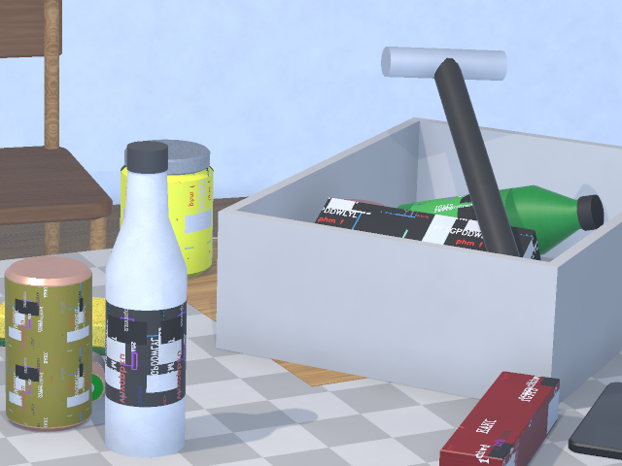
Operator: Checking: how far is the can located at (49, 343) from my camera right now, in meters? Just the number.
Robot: 1.74
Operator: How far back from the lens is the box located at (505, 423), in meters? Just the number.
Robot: 1.71
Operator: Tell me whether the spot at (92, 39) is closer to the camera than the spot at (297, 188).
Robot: no
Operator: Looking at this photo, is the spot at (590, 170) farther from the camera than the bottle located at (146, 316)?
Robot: yes
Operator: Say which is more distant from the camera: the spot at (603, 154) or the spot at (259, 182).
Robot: spot at (259, 182)
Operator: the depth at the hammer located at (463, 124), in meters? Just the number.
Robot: 1.99
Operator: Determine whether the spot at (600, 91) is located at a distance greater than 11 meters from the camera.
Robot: no
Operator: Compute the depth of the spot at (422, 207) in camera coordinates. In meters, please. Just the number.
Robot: 2.05
